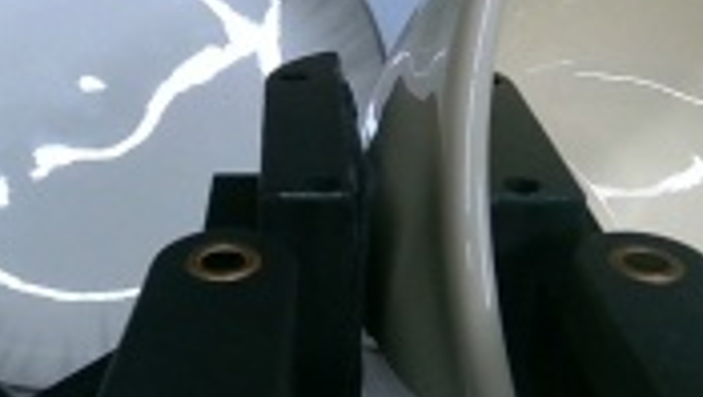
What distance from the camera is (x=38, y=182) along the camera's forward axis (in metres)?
0.265

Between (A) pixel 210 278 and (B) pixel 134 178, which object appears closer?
(A) pixel 210 278

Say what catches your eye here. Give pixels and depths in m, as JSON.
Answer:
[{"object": "white plate", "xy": [14, 94], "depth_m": 0.272}]

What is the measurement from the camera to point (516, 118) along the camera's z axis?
0.326 feet

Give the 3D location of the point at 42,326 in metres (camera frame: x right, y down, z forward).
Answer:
(-0.088, 0.036, 0.244)

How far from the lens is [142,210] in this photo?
0.883 feet

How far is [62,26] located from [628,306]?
9.84 inches

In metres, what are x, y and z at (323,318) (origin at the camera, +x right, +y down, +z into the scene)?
(-0.003, 0.011, 0.084)

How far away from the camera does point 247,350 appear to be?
0.066 m

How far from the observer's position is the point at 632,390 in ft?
0.212

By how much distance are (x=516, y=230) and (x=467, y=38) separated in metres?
0.019

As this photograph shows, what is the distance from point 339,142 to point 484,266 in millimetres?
24

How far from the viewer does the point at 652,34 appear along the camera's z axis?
166 mm

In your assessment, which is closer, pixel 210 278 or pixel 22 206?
pixel 210 278

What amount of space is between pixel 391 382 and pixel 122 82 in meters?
0.211

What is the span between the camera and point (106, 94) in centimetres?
27.9

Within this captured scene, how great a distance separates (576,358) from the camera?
2.91 inches

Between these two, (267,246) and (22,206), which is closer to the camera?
(267,246)
